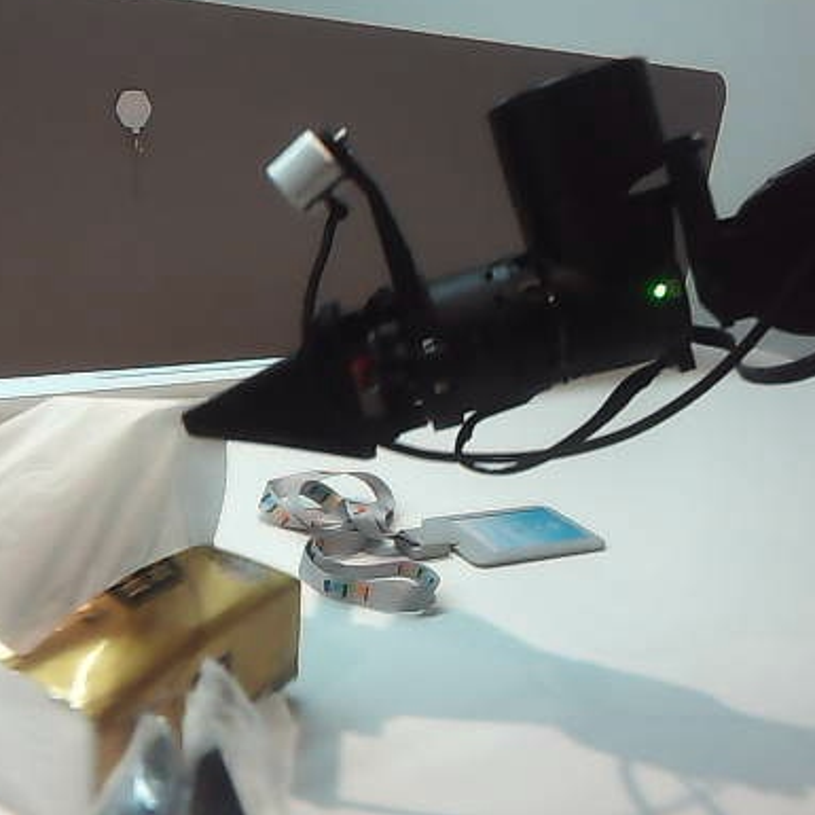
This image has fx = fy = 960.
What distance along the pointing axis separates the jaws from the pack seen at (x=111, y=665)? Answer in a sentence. The forward distance from the fingertips along the approach axis to the pack seen at (x=111, y=665) is 19 centimetres.
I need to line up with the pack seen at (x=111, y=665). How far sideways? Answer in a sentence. The left-right offset of the pack seen at (x=111, y=665) with respect to the end effector is 5 centimetres left.
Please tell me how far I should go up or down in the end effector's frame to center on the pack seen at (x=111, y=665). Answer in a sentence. The gripper's vertical error to the pack seen at (x=111, y=665), expressed in its own frame, is 18 centimetres down.
